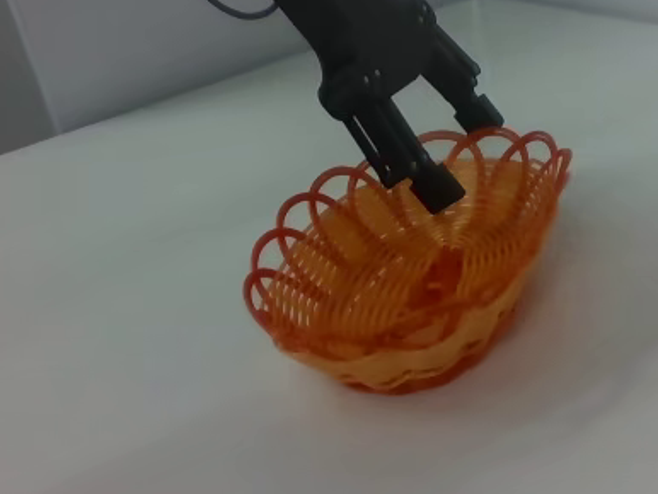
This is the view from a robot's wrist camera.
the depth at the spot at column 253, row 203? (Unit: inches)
Close to 22.9 in.

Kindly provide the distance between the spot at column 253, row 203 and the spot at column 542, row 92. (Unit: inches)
I get 7.8 in.

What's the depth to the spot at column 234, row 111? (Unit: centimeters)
Somewhere near 76.4 cm.

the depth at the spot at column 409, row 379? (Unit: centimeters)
37.4 cm, roughly.

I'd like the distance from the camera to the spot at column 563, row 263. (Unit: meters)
It's about 0.433 m away.

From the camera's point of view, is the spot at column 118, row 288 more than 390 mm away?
yes

